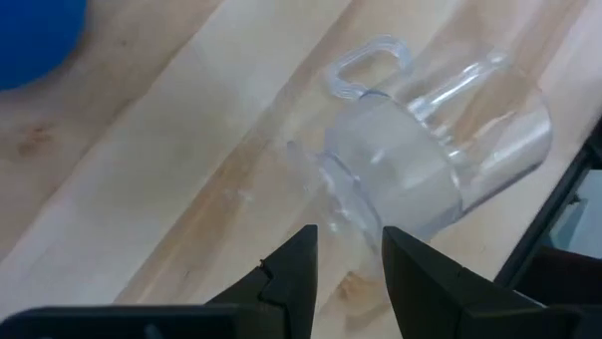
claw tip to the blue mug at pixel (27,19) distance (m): 0.13
